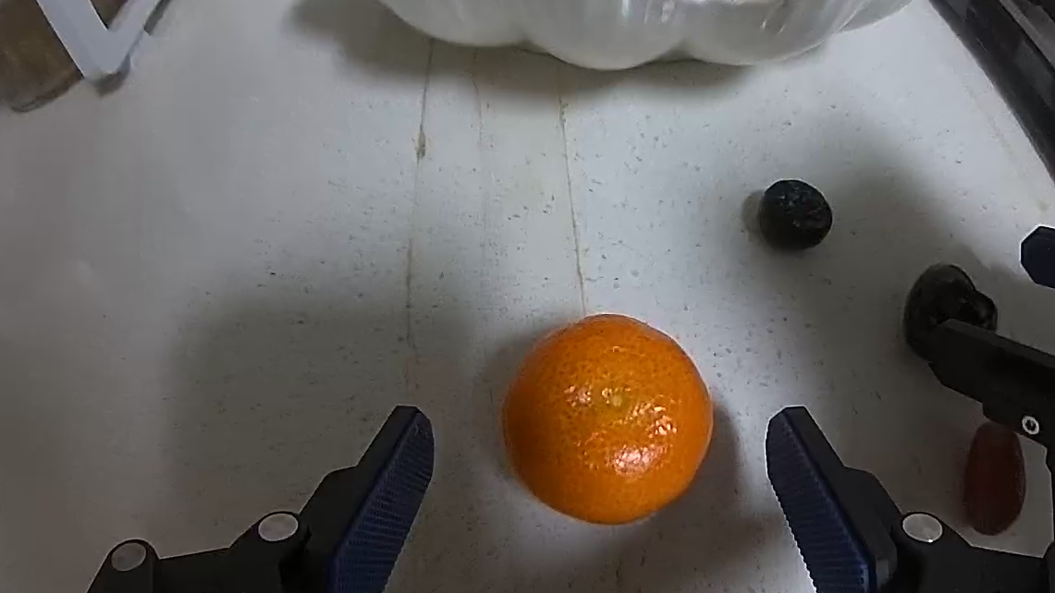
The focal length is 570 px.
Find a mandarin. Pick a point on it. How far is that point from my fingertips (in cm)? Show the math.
Where the fingertips would meet: pixel (597, 413), depth ≈ 13.1 cm
Mandarin: pixel (607, 417), depth ≈ 10.5 cm
Forward = object depth - fingertip depth = 10.5 - 13.1 = -2.6 cm
Right of the fingertips ≈ 0.2 cm
Down from the fingertips ≈ -0.6 cm
Straight-line distance = √(forward² + right² + down²) = √((-2.6)² + 0.2² + (-0.6)²) = 2.7 cm
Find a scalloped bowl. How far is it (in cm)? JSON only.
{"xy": [606, 27], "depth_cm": 14.2}
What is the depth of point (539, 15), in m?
0.140
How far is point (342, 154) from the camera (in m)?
0.182
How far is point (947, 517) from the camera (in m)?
0.124
